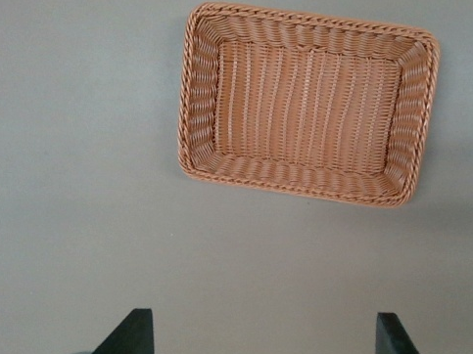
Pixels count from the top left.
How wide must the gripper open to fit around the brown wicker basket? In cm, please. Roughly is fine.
24
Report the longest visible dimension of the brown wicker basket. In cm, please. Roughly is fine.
34
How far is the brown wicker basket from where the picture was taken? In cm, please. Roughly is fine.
58
